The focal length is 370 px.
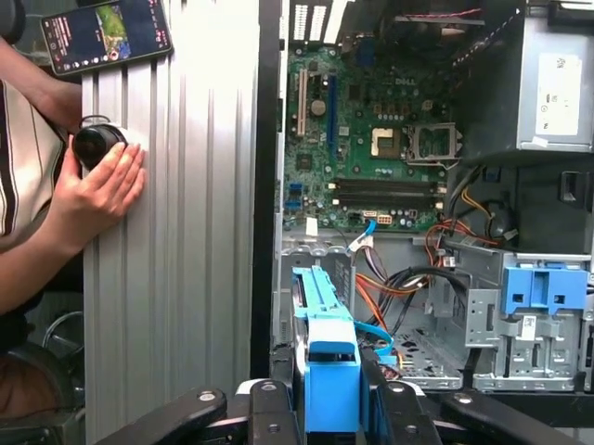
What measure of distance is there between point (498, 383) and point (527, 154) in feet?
0.796

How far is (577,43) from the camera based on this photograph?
35.8cm

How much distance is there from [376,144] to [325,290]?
357mm

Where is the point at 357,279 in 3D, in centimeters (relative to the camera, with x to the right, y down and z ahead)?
(7.7, 6.6, 46.4)

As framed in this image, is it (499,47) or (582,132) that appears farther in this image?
(499,47)

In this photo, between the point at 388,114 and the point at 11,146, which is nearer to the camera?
the point at 388,114

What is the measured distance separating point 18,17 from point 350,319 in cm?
77.0

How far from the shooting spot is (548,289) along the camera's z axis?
0.360 meters

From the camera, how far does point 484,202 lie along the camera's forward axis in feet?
1.698

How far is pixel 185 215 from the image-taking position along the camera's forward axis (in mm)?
513

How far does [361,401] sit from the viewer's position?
13.4 cm

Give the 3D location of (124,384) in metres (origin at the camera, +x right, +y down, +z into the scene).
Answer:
(-0.248, 0.227, 0.525)

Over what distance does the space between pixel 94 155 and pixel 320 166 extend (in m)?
0.291

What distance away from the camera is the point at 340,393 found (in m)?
0.134

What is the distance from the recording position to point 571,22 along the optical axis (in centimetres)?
35.5

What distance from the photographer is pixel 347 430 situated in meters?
0.134

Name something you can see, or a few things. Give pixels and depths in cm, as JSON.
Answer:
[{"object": "phone", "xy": [107, 31], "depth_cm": 48.5}]

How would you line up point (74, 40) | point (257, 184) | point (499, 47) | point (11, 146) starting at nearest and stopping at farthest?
point (257, 184) → point (499, 47) → point (74, 40) → point (11, 146)
